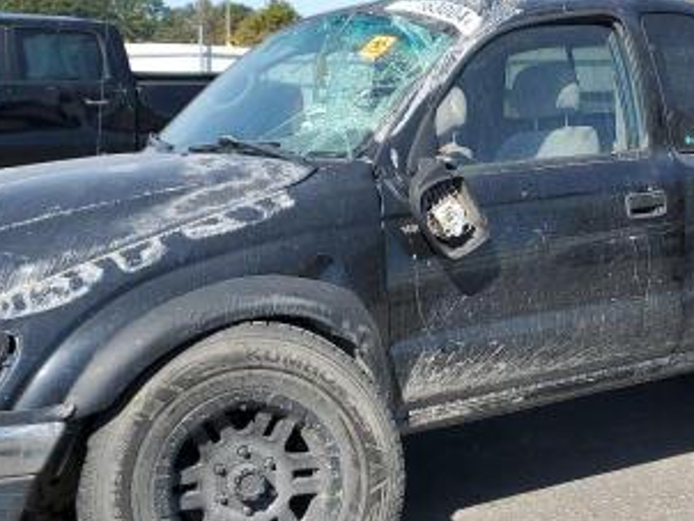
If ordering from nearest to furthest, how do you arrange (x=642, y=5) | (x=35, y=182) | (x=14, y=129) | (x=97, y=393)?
(x=97, y=393)
(x=35, y=182)
(x=642, y=5)
(x=14, y=129)

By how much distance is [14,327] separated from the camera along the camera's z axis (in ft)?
10.2

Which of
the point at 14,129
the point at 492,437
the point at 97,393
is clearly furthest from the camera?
the point at 14,129

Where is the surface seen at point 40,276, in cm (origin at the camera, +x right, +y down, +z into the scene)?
(-78, 4, 320)

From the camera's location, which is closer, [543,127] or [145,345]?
[145,345]

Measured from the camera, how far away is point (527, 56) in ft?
13.8

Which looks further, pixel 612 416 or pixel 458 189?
pixel 612 416

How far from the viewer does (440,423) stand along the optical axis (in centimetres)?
389

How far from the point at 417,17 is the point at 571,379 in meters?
1.32

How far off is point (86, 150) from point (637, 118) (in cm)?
756

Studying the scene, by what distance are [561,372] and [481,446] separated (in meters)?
1.23

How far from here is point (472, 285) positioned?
3.87 meters

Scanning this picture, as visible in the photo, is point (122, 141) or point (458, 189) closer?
point (458, 189)

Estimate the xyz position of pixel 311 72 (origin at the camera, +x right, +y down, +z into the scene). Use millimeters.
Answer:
(-120, -643, 4358)

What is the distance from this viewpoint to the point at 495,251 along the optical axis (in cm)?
390

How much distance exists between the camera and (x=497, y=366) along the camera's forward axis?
3954mm

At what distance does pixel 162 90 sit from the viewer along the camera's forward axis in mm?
11125

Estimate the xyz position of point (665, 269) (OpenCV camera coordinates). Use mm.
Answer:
(1103, 32, 4293)

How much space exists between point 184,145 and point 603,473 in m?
2.07

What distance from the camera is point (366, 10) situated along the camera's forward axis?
4.44 m

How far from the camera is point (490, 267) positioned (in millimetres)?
3895

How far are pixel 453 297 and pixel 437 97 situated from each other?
0.63 meters

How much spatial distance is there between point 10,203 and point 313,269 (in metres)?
0.86
